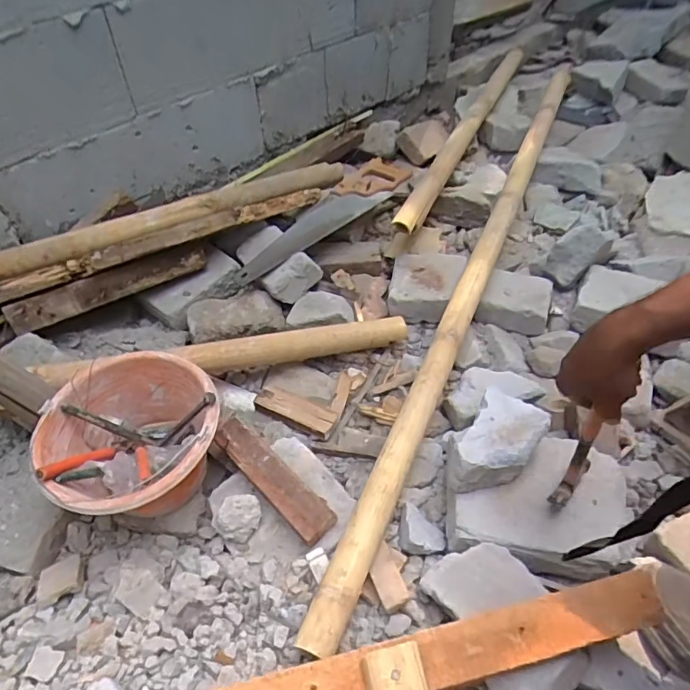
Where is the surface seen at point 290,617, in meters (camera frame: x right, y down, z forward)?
(-0.074, 0.365, 0.710)

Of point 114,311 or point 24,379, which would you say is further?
point 114,311

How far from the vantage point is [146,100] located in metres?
1.104

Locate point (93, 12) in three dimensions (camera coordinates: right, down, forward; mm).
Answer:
(-463, -611, 973)

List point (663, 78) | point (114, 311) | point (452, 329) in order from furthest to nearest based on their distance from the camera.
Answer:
point (663, 78), point (114, 311), point (452, 329)

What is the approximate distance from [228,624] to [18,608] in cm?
31.1

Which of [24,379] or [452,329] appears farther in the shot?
[452,329]

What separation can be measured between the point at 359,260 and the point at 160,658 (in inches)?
32.72

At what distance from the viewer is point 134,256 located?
104.1 centimetres

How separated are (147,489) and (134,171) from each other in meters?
0.769

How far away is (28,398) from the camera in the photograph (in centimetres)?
80.6

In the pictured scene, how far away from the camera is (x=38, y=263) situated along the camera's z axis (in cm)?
99.8

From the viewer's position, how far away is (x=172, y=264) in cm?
112.0

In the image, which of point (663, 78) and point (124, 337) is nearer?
point (124, 337)

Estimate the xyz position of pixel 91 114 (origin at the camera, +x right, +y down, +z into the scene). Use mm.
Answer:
(-504, -459, 1053)

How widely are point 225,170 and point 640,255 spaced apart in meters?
0.976

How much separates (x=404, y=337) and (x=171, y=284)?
1.666ft

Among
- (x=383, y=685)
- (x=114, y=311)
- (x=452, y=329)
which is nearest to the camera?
(x=383, y=685)

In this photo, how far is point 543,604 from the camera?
22.71 inches

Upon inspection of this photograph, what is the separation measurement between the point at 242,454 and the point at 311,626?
0.968ft

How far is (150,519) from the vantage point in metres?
0.838

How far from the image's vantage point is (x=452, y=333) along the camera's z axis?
931mm

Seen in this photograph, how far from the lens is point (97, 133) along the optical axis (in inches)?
42.39
